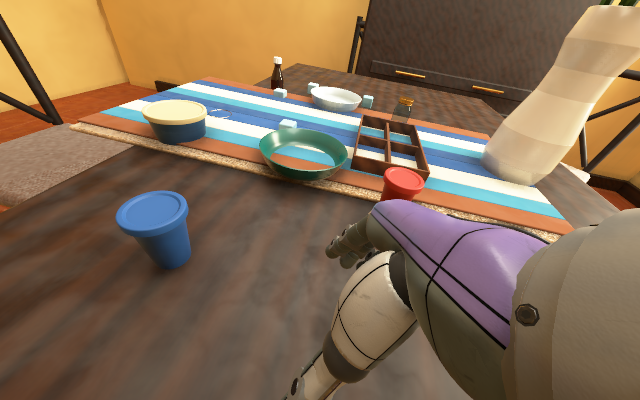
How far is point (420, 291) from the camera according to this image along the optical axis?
0.067 metres

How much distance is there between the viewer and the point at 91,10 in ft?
7.728

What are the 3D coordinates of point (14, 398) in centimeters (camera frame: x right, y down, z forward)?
(-21.7, 14.1, 16.3)

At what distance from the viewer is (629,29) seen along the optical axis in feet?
1.069

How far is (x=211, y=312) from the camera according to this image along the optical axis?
22.4cm

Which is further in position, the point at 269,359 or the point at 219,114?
the point at 219,114

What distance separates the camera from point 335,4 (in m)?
1.970

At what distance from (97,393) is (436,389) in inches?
10.62

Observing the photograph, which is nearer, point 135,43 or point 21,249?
point 21,249

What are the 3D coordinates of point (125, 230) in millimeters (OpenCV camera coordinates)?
(-167, 26, 198)

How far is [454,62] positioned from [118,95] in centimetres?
326.0

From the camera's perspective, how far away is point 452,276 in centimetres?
6.0

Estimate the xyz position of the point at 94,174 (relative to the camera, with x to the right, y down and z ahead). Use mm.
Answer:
(-345, -39, 352)

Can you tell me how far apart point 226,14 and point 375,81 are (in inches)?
76.16

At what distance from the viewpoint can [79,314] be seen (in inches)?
8.18

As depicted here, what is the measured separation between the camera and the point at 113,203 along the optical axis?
31.3 centimetres

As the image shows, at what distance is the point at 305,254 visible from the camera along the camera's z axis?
11.49 inches

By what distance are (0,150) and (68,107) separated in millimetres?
1924

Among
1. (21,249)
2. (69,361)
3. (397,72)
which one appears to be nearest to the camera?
(69,361)

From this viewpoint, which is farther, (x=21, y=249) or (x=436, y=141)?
(x=436, y=141)

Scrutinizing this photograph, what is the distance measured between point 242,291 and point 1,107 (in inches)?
125.68

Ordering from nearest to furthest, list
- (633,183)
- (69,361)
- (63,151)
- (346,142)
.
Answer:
(69,361)
(346,142)
(63,151)
(633,183)

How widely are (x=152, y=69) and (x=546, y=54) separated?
359.8 cm
